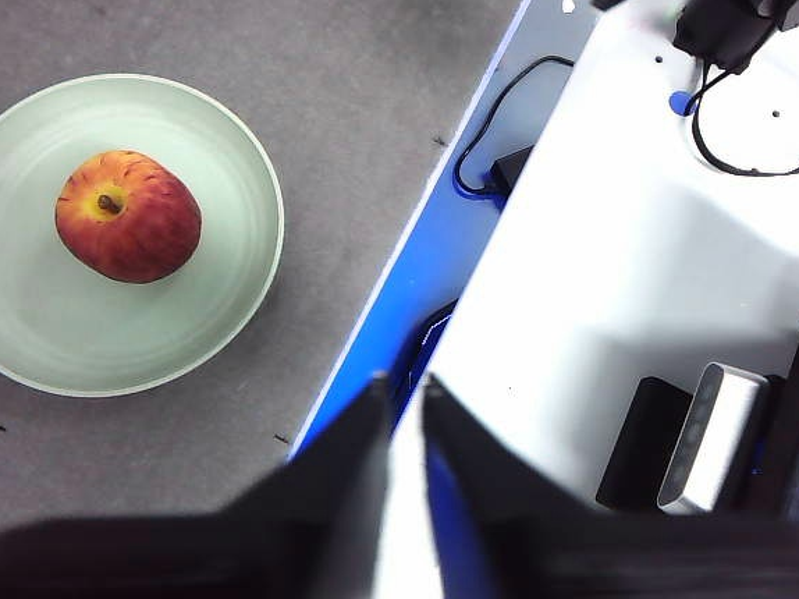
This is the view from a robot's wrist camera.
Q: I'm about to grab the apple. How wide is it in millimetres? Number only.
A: 75
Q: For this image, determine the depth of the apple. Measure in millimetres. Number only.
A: 330
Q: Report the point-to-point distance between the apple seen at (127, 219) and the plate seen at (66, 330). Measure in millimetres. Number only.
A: 91
